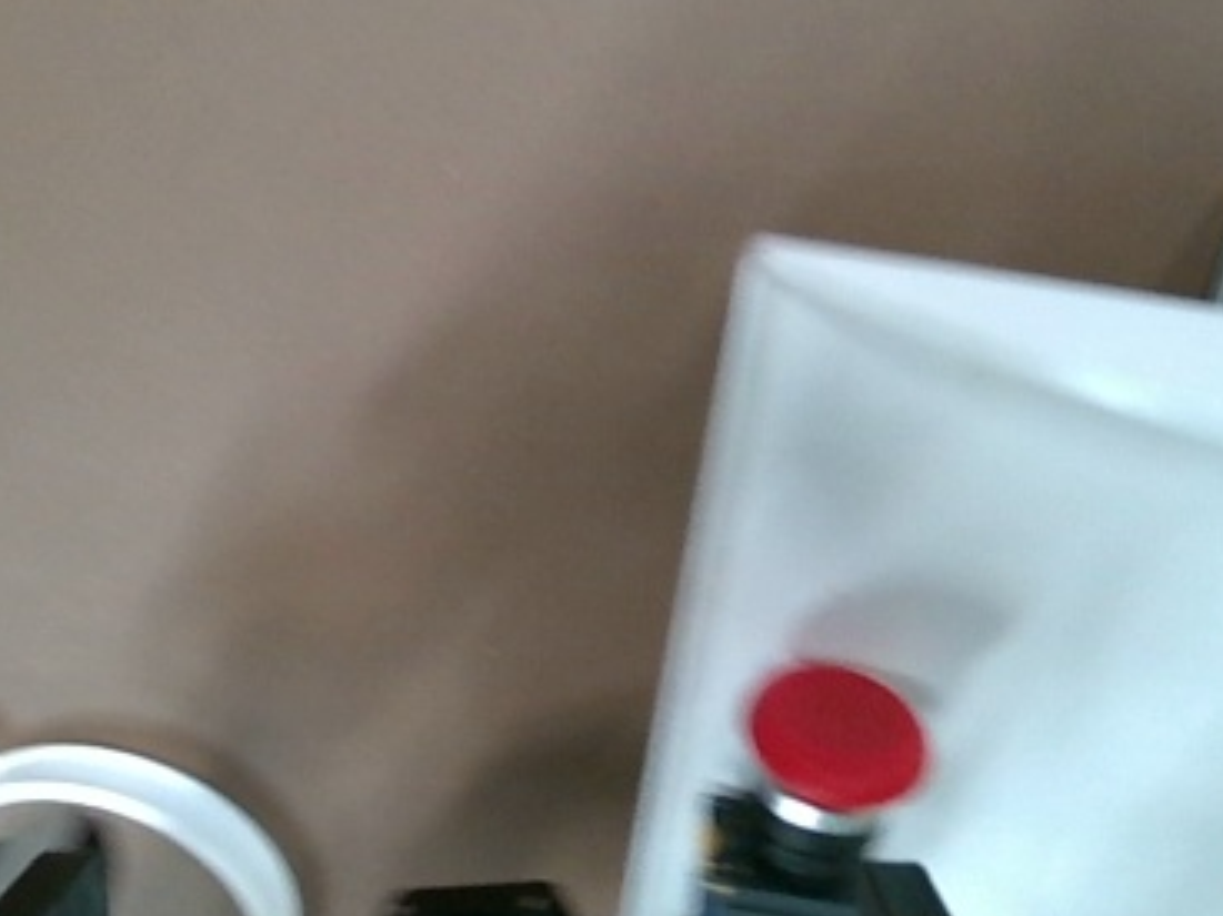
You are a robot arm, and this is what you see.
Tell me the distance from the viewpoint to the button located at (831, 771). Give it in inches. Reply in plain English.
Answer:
In this image, the depth of the button located at (831, 771) is roughly 10.3 in.
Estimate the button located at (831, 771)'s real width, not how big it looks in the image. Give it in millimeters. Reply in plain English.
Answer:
Measured across, the button located at (831, 771) comes to 37 mm.
